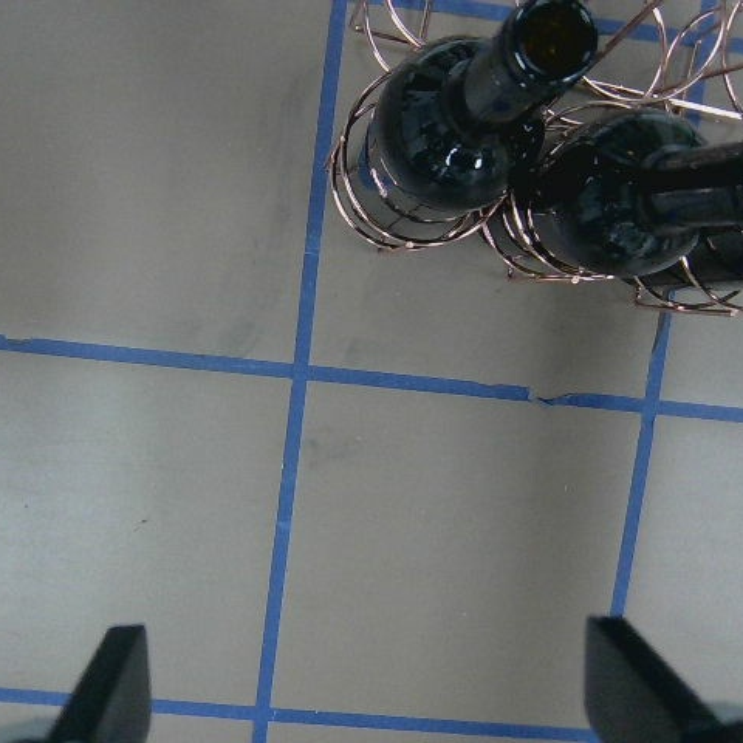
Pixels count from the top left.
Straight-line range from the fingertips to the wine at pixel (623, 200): 21.6 centimeters.
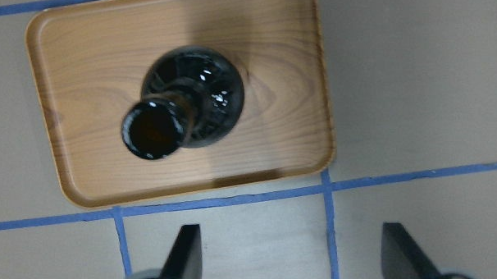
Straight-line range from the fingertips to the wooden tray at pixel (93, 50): 33.4 centimeters.
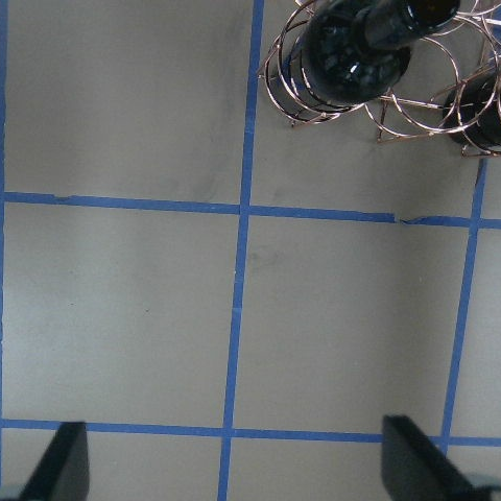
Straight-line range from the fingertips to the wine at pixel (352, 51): 24.1 centimeters.
